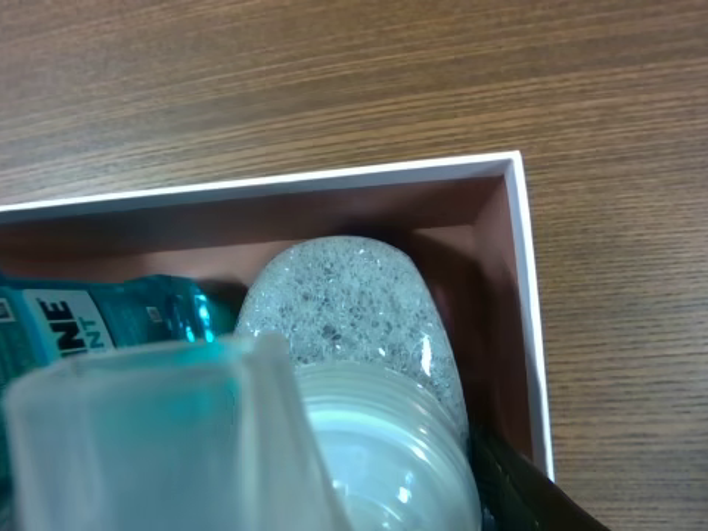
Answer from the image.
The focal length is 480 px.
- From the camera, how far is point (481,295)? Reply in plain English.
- 196 mm.
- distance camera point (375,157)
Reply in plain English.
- Somewhere near 210 mm.
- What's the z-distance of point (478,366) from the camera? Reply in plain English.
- 195 mm from the camera.
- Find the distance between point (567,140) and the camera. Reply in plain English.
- Around 199 mm.
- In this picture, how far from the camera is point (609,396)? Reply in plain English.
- 187 mm from the camera.
